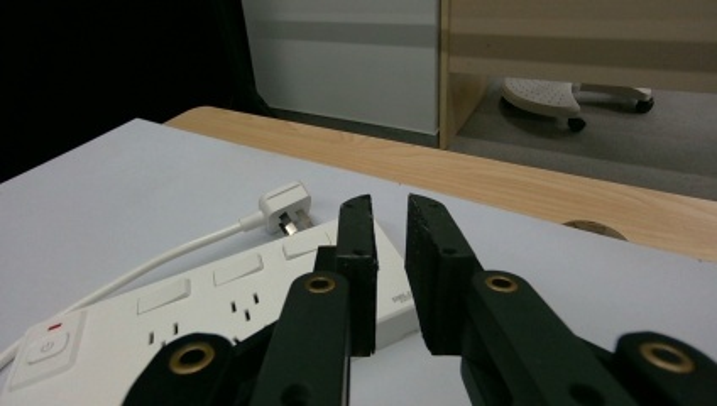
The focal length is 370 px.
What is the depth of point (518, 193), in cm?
32.1
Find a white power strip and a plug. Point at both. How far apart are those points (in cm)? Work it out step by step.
White power strip: pixel (85, 352), depth ~ 18.8 cm
Plug: pixel (284, 203), depth ~ 26.0 cm
Gap across the image ~ 11.8 cm
Depth gap = 26.0 - 18.8 = 7.2 cm
Distance = sqrt(gap across the image**2 + depth gap**2) = sqrt(11.8**2 + 7.2**2) = 13.8 cm
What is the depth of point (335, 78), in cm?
152.1
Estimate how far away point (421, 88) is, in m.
1.391
